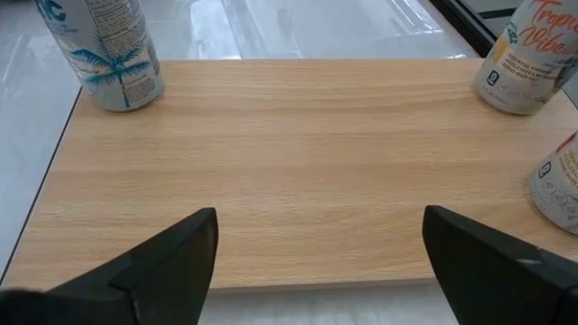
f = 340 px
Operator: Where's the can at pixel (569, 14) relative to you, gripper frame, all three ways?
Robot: right 6.1 in, then up 2.9 in, then forward 4.7 in
